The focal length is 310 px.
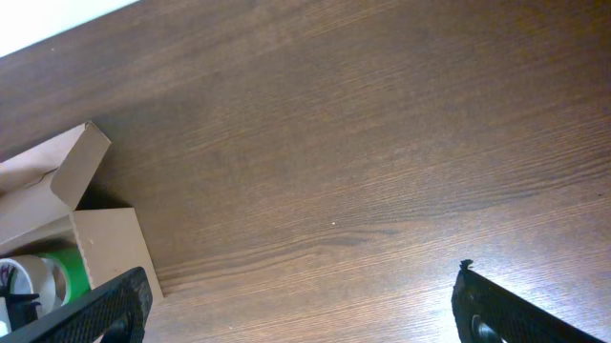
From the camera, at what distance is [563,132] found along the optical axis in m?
0.359

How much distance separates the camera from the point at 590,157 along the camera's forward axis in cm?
35.2

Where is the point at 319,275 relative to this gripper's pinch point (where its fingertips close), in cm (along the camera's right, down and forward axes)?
(2.1, 9.7, 29.2)

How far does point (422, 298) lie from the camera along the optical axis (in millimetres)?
367

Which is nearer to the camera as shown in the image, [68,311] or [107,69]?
[68,311]

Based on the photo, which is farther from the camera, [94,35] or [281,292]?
[94,35]

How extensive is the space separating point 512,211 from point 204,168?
0.387 m

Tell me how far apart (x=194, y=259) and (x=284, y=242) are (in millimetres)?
125

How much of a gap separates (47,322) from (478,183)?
403 millimetres

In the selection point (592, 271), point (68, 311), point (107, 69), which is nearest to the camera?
point (68, 311)

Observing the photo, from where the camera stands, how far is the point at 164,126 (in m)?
0.436

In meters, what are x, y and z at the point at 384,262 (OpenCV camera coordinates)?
(0.099, 0.113, 0.377)

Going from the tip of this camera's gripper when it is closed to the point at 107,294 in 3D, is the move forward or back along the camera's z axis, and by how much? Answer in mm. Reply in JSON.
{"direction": "back", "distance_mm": 20}

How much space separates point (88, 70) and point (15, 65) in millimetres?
130

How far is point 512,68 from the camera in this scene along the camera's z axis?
0.373m

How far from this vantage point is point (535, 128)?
36.4cm

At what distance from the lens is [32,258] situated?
0.385 metres

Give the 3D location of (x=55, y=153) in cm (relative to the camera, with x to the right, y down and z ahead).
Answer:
(-34.9, -2.3, 43.4)

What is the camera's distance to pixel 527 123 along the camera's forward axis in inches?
14.38

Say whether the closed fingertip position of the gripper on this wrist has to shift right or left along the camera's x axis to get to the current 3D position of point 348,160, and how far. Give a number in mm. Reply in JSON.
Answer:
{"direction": "right", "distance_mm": 59}

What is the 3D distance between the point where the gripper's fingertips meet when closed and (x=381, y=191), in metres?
0.305

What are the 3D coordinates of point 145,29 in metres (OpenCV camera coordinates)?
(-0.232, -0.209, 0.454)

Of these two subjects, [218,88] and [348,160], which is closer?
[348,160]

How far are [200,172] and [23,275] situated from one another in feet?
0.859

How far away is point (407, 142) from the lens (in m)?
0.384

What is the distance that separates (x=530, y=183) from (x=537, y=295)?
12.8 cm

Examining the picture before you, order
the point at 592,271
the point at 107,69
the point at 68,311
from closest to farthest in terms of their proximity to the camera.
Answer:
the point at 68,311, the point at 592,271, the point at 107,69
